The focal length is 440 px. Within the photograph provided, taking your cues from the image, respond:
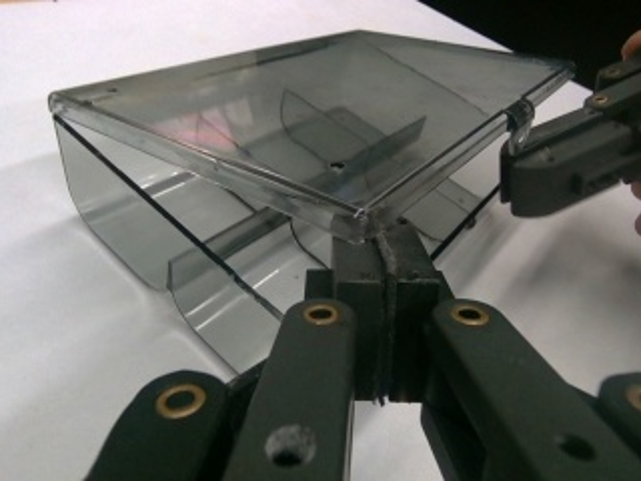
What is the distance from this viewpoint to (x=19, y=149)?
190 mm

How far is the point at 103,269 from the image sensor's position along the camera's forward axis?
0.522 ft

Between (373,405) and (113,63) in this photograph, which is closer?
(373,405)

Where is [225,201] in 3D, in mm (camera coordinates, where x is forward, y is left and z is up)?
(200, 44, 18)

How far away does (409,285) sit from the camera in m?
0.077

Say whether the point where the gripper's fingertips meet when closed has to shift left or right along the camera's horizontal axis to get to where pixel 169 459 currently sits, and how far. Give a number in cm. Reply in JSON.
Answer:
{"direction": "left", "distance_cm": 2.7}

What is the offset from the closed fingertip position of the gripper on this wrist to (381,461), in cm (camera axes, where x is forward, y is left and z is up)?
(2.4, -0.9, -6.3)

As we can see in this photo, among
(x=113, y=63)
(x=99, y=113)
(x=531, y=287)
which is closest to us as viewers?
(x=99, y=113)

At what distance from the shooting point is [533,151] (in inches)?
5.99

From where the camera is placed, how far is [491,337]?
66 mm

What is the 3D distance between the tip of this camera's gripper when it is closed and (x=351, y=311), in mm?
43

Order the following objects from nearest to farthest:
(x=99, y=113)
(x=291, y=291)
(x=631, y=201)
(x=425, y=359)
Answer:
(x=425, y=359) < (x=99, y=113) < (x=291, y=291) < (x=631, y=201)

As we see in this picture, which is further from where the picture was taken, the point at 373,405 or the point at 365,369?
the point at 373,405

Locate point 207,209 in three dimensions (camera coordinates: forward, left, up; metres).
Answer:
(0.194, 0.050, 0.014)

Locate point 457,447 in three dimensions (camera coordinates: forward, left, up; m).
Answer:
(0.068, -0.022, -0.033)

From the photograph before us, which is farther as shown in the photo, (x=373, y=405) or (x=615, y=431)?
(x=373, y=405)

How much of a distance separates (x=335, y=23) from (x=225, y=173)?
1.154ft

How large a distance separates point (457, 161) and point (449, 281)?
3.94 inches

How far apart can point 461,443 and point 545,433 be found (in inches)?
0.86

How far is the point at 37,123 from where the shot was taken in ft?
0.672

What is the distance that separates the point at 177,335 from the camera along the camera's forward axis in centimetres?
14.9

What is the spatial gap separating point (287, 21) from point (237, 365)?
1.070ft

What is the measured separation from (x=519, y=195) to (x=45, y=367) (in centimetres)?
16.3

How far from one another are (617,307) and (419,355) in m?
0.197

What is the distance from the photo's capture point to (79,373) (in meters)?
0.132

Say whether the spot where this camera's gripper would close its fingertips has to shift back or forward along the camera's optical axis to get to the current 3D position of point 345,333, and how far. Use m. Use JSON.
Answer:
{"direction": "back", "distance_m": 0.047}

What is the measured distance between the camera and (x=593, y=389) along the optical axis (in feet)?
0.592
